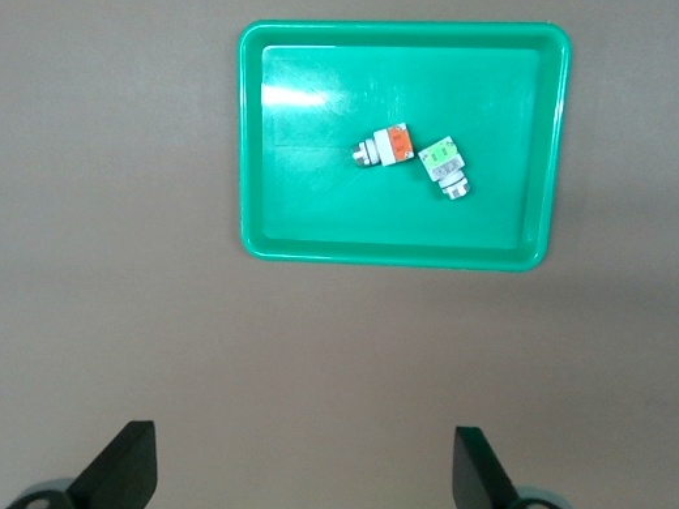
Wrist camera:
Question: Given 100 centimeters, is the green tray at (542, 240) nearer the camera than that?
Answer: Yes

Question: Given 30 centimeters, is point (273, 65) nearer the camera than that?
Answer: No

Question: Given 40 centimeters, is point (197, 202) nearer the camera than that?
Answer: No

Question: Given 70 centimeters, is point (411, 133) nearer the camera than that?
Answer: Yes

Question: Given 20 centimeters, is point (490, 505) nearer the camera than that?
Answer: Yes

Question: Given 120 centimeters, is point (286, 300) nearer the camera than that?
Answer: Yes

